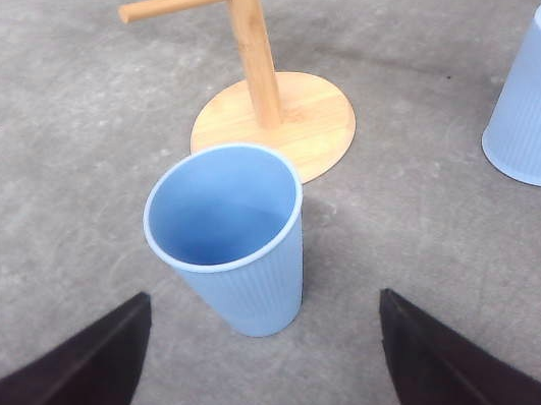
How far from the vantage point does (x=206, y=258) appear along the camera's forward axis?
0.972 feet

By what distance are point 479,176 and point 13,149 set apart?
0.444m

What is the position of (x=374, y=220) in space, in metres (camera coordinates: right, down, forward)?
(0.077, 0.013, 0.342)

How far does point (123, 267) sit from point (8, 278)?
0.318 ft

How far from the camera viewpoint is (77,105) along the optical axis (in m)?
0.507

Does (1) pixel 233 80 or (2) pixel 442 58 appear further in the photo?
(1) pixel 233 80

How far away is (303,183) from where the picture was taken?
374 mm

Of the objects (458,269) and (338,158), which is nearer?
(458,269)

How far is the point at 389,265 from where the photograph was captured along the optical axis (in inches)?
12.47

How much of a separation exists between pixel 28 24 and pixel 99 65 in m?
0.204

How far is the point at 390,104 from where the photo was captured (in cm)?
42.0

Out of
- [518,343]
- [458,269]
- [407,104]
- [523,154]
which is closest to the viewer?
[518,343]

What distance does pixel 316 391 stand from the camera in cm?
27.2

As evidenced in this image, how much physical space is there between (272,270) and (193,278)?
0.039 metres

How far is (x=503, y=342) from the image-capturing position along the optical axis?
0.272 meters

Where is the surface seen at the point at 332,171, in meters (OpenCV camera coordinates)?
(0.051, -0.026, 0.379)

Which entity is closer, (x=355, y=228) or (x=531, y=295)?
(x=531, y=295)

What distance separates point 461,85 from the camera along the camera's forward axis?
41.9 centimetres

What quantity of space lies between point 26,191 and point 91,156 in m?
0.066

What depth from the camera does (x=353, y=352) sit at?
0.283 metres

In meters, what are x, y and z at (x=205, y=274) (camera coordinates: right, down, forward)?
(-0.030, 0.033, 0.214)

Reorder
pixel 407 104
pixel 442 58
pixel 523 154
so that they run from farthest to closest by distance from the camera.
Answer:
1. pixel 442 58
2. pixel 407 104
3. pixel 523 154

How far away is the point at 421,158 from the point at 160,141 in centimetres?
23.9
